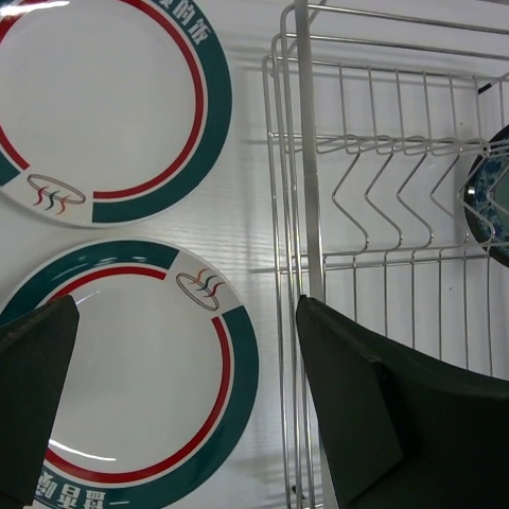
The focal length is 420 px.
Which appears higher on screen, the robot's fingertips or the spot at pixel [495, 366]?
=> The robot's fingertips.
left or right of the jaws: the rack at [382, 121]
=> Right.
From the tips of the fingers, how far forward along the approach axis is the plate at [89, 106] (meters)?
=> 0.199m.
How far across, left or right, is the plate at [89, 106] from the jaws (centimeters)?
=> 7.5cm to the left.
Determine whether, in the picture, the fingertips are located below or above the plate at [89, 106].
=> Below.
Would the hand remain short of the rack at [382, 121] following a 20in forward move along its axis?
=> No.
